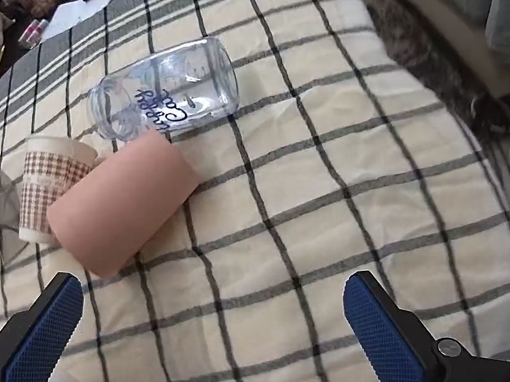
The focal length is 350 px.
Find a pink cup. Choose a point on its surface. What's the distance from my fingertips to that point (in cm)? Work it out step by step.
Where the fingertips would meet: pixel (215, 276), depth: about 12.9 cm
Pink cup: pixel (106, 216), depth: about 23.0 cm
Ahead = object depth - fingertip depth = 23.0 - 12.9 = 10.1 cm
Right of the fingertips: about -7.4 cm
Down from the fingertips: about -1.2 cm
Total distance = sqrt(ahead^2 + right^2 + down^2) = sqrt(10.1^2 + (-7.4)^2 + (-1.2)^2) = 12.6 cm
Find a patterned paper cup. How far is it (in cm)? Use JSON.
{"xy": [57, 163], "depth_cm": 27.2}
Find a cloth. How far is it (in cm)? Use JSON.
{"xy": [222, 359], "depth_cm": 22.5}
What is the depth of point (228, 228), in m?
0.261
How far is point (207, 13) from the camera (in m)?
0.354
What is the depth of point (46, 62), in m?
0.430
